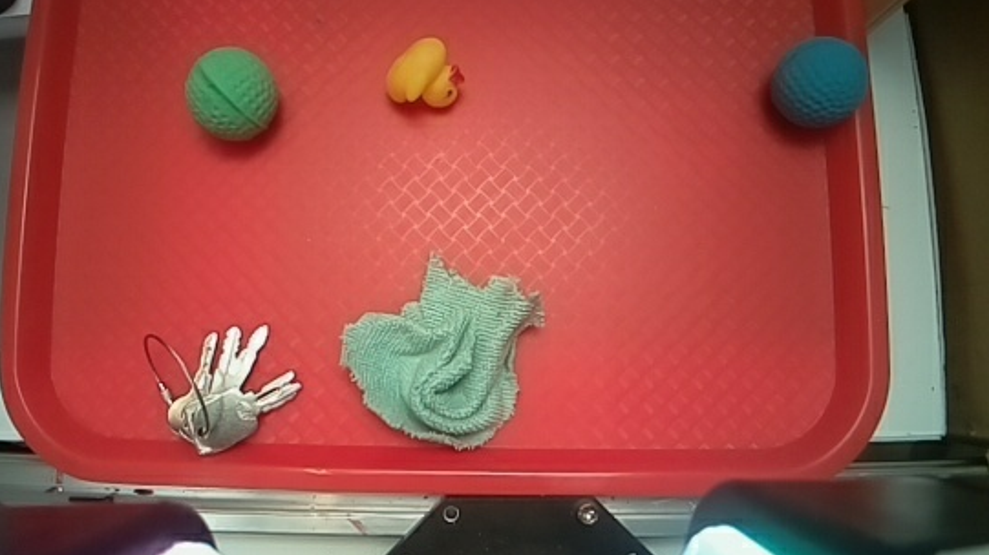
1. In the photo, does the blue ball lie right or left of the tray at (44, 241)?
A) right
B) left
A)
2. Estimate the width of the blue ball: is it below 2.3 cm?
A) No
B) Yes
A)
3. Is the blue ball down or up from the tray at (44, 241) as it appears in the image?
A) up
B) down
A)
